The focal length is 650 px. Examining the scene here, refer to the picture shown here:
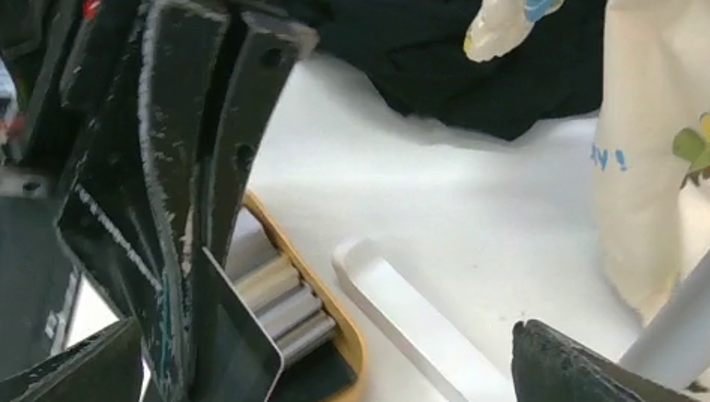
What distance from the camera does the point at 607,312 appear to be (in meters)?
0.427

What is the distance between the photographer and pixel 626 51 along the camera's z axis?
0.326m

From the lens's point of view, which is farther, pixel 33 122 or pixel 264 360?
pixel 33 122

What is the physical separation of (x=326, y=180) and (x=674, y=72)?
0.817 ft

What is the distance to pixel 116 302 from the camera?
214 millimetres

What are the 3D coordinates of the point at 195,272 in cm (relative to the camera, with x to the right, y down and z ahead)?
(-5.0, 2.2, 19.9)

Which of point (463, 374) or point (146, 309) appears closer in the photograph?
point (146, 309)

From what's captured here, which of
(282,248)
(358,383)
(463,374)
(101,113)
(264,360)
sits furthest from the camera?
(282,248)

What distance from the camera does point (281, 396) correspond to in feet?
1.220

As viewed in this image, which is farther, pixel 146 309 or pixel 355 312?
pixel 355 312

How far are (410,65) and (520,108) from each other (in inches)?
3.56

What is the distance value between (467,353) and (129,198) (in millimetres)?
242

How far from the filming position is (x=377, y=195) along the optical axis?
48.4 centimetres

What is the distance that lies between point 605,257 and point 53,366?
0.368m

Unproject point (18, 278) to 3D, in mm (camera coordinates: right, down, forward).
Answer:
(-228, 52, 427)

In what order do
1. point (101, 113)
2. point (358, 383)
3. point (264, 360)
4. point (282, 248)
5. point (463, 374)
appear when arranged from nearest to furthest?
1. point (264, 360)
2. point (101, 113)
3. point (358, 383)
4. point (463, 374)
5. point (282, 248)

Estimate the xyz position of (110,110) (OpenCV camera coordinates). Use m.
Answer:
(-0.075, -0.028, 0.199)

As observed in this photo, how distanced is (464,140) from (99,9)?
0.376m

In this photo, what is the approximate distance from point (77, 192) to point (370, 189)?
29.3cm

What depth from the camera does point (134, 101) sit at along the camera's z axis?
0.199m

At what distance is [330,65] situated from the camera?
576 millimetres

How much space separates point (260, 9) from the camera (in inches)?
8.19

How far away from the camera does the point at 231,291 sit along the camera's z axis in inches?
7.48
